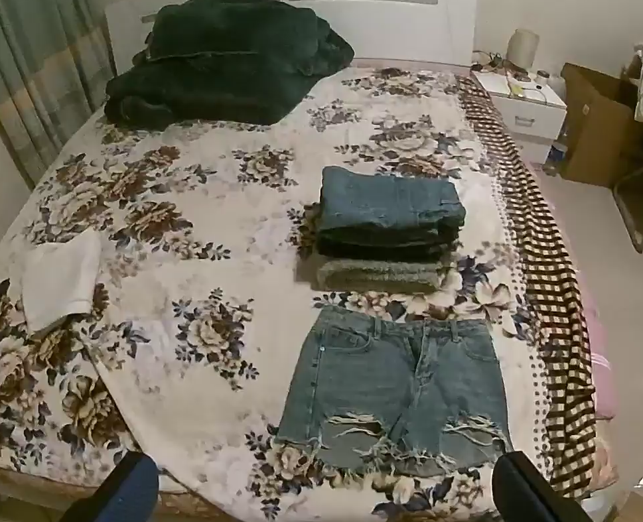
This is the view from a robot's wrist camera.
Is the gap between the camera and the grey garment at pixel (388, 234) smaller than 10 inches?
No
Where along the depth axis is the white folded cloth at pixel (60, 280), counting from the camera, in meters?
0.893 meters
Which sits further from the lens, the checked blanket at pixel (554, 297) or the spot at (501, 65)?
The spot at (501, 65)
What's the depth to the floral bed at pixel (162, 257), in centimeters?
96.5 centimeters
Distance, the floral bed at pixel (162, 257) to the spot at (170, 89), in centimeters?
76.3 centimeters
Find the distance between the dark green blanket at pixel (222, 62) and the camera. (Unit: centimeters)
136.1 centimeters
